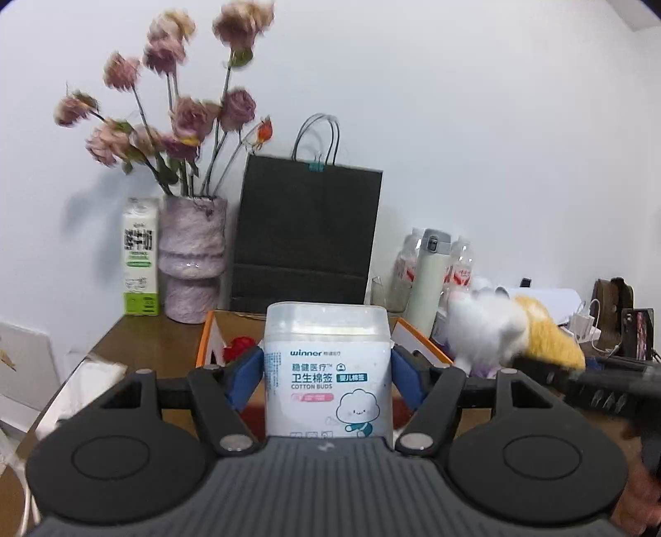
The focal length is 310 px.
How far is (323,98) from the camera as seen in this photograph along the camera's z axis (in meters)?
0.565

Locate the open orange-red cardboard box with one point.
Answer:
(209, 335)

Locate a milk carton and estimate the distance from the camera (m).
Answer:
(141,256), 0.498 m

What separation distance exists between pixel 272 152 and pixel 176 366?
43.3 centimetres

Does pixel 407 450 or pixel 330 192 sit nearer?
pixel 407 450

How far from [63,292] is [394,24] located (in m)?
1.035

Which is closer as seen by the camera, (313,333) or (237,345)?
(313,333)

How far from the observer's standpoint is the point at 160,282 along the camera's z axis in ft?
1.791

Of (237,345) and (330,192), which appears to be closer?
(237,345)

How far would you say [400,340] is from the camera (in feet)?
1.686

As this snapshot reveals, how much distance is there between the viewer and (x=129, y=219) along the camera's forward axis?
0.473m

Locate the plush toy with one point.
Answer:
(508, 331)

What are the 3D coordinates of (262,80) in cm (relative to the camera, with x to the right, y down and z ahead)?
(-13.4, -40.1, 53.1)

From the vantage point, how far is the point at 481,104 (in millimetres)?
619

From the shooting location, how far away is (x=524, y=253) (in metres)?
0.760

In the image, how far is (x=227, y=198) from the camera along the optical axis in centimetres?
56.4

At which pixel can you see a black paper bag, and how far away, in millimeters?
[306, 236], 540 millimeters

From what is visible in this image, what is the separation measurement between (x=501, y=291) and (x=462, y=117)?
1.495 ft

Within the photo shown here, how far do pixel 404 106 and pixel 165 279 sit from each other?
62.1cm

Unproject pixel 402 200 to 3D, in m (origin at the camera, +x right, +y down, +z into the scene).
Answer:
(0.165, -0.168, 0.656)

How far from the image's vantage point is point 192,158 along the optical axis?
41.3 centimetres
